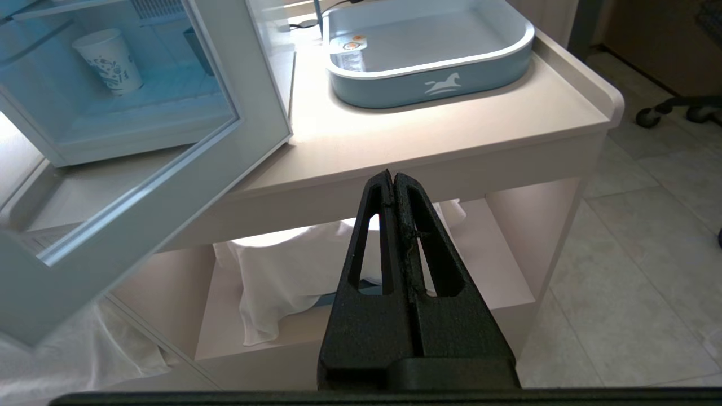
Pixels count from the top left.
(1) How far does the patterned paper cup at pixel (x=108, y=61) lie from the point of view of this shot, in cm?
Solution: About 59.1 cm.
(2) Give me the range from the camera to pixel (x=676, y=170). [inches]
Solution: 59.7 in or so.
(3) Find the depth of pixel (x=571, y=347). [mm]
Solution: I'd say 1126 mm.
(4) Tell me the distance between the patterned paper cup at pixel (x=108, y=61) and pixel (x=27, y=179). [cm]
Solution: I'd say 21.8 cm.
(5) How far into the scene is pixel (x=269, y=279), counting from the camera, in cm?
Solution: I'd estimate 80.3 cm.
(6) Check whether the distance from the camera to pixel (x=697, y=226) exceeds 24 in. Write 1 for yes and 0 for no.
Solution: 1
